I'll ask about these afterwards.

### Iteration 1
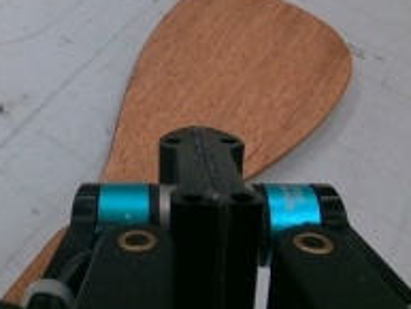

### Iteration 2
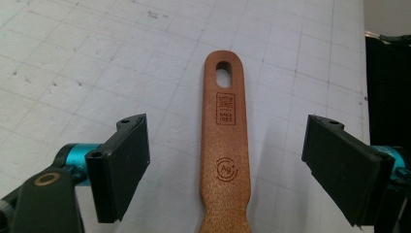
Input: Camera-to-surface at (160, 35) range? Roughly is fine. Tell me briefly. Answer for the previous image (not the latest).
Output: It's 187mm away.

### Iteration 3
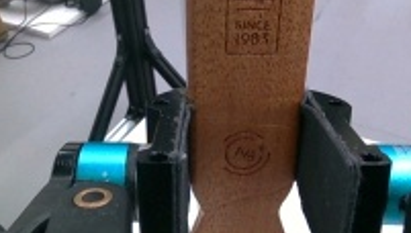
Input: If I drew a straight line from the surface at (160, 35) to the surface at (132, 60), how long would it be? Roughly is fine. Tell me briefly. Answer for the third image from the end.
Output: My estimate is 16mm.
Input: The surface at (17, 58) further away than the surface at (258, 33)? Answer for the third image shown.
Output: yes
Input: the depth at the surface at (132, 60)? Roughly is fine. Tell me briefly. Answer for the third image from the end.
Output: It's 181mm away.
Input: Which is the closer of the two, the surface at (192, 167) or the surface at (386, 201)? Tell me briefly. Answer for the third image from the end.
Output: The surface at (192, 167) is nearer the lens.
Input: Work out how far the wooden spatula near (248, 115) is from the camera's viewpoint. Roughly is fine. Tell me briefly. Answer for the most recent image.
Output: 96mm, roughly.
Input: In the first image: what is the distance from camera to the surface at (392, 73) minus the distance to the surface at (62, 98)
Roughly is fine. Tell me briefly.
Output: Roughly 33mm farther from the camera.
